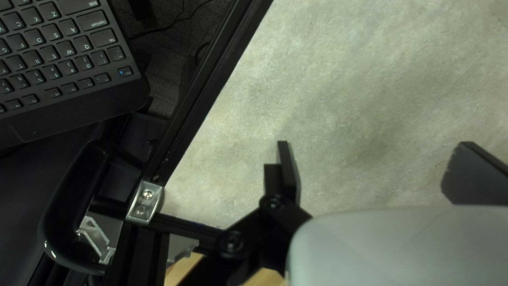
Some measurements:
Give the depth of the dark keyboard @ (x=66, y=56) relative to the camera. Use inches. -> The dark keyboard @ (x=66, y=56) sits about 12.4 in away.
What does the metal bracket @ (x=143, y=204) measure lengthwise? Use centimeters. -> I'd say 3.4 cm.
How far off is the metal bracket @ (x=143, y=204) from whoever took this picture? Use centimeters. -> About 23.9 cm.
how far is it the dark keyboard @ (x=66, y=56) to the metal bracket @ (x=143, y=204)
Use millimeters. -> roughly 205 mm
